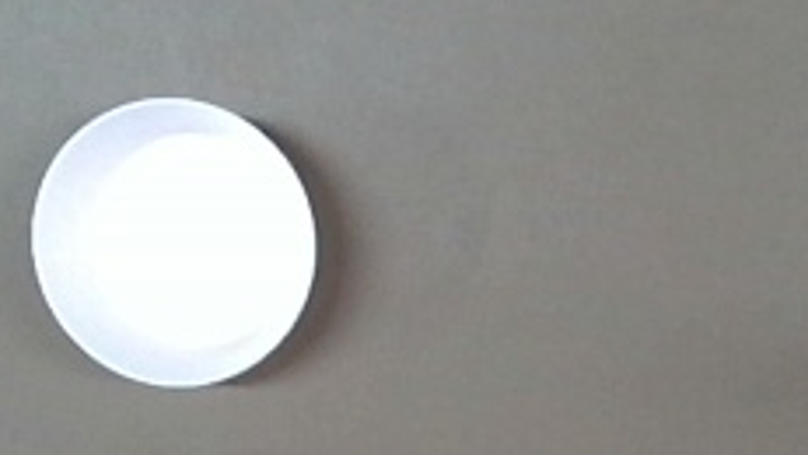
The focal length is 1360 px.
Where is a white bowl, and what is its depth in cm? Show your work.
Position in the image: (173, 232)
Edge pixels: (173, 99), (173, 386)
Size in pixels = 386 - 99 = 287 px
Physical size ≈ 12.2 cm
Distance from the camera = focal length × physical size / size in pixels = 1360 × 12.2 / 287 = 57.8 cm
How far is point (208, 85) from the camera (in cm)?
60.0
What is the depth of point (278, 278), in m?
0.608
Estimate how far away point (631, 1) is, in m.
0.588
